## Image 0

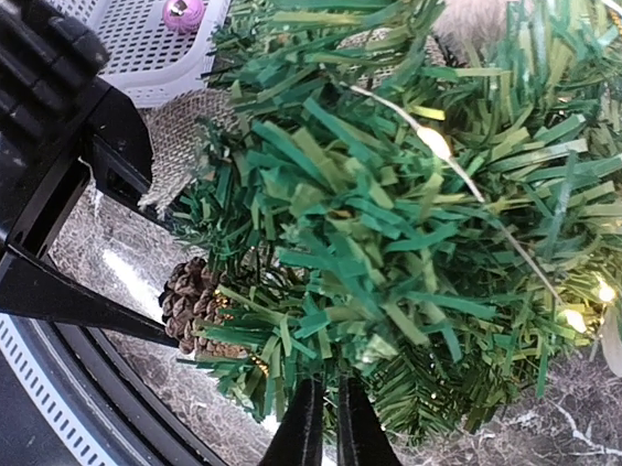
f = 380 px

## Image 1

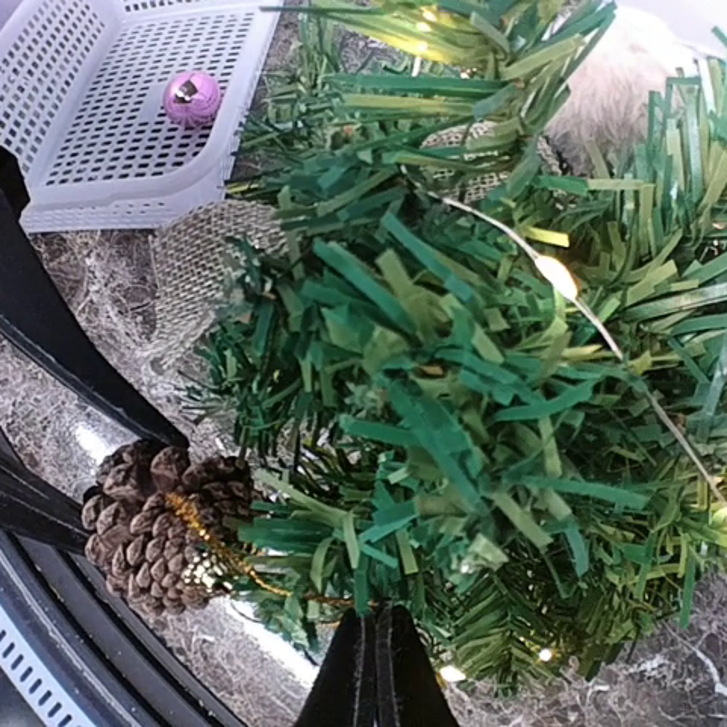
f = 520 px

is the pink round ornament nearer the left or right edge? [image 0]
Left.
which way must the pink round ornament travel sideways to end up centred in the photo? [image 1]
Right.
